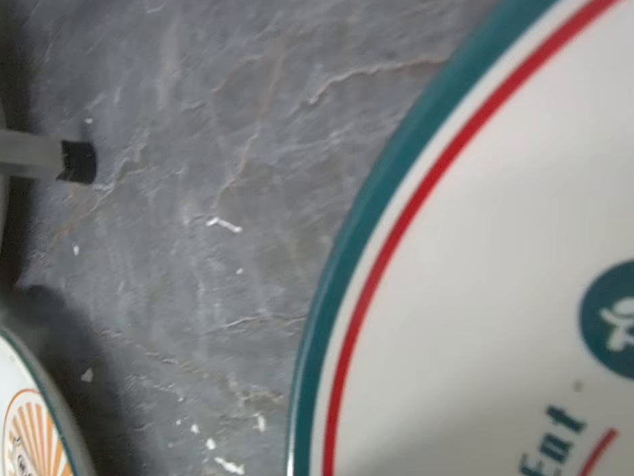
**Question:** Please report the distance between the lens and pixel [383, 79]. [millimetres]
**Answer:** Roughly 107 mm from the viewpoint.

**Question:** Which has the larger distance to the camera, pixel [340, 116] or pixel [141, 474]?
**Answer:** Pixel [141, 474] is more distant.

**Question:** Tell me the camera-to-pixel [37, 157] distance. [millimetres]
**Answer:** Looks like 174 mm.

